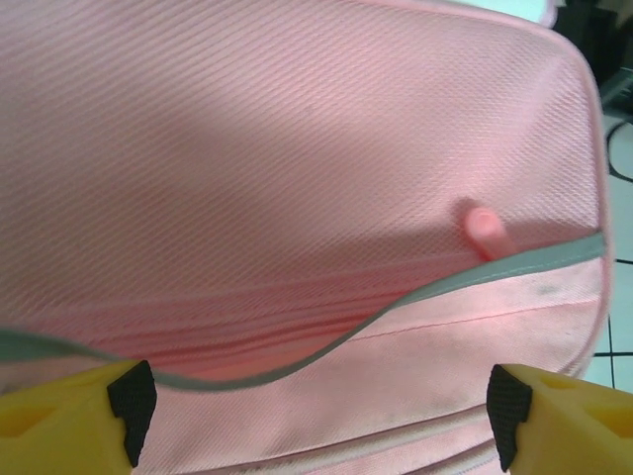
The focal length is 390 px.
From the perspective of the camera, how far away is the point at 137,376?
8.6 centimetres

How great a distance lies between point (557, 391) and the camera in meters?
0.075

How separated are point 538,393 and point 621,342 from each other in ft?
1.480

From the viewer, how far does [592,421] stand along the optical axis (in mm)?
66

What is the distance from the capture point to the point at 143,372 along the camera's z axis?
3.54 inches

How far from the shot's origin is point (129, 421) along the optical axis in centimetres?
8.3

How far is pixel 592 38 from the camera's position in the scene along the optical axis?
27.1 cm

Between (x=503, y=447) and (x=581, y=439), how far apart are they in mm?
28

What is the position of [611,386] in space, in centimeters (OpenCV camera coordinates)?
(30.6, 15.1, 39.9)

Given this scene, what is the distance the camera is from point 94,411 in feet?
0.233

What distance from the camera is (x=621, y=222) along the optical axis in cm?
44.3

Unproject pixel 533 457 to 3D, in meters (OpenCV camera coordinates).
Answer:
(0.043, 0.043, 0.077)

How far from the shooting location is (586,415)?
0.221 ft

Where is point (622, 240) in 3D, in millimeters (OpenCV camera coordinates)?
(349, 1, 439)
